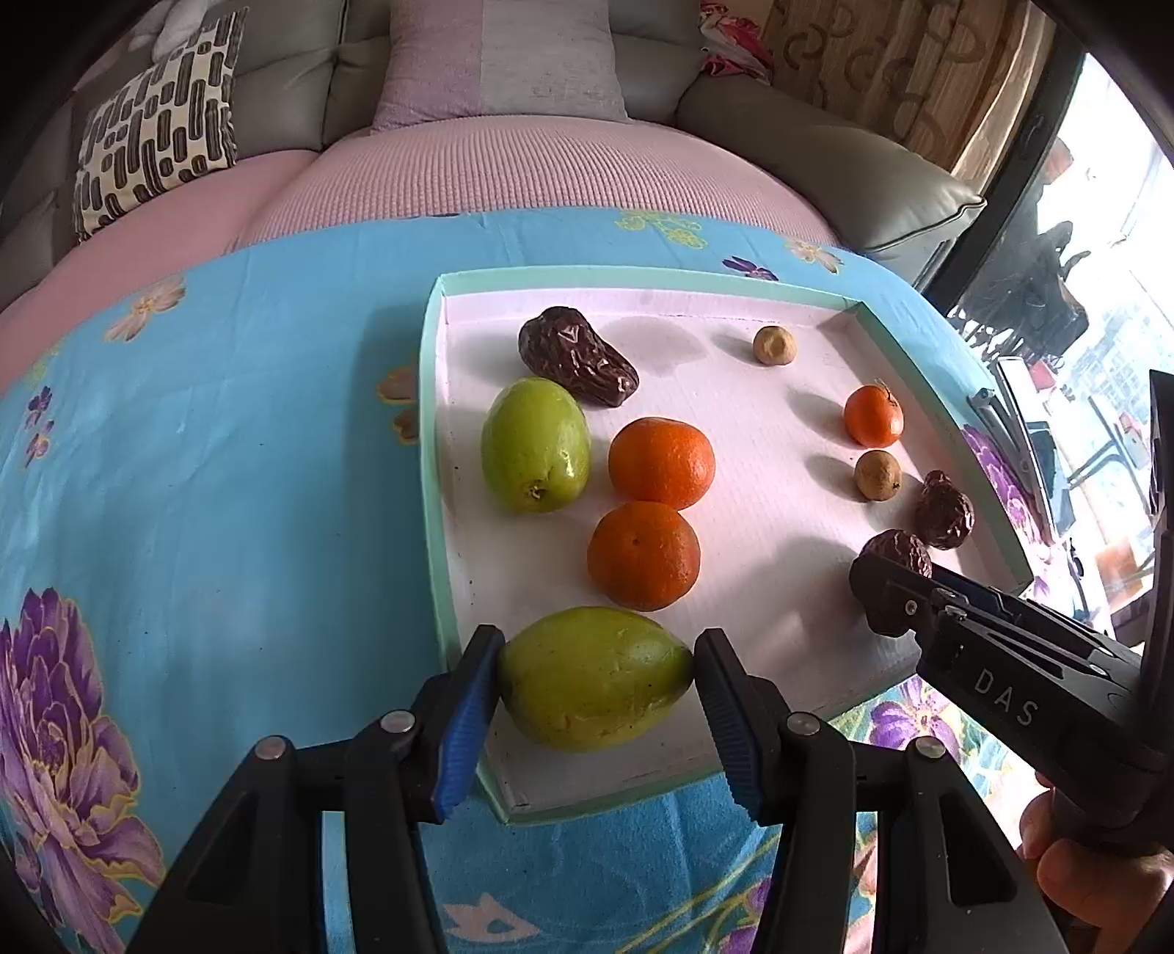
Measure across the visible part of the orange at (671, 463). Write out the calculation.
True size ≈ 3.9 cm
Edges: (609, 449), (714, 473)
Size in the image = sqrt((714 - 609)^2 + (473 - 449)^2) = 108 px
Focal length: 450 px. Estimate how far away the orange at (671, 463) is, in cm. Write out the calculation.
Distance from the camera = focal length * true size / size in the image = 450 * 3.9 / 108 = 16.2 cm
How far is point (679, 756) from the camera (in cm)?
13.3
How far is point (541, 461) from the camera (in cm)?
14.2
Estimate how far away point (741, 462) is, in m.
0.198
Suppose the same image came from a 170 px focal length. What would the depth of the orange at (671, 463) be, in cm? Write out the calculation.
Distance from the camera = focal length * true size / size in the image = 170 * 3.9 / 108 = 6.1 cm
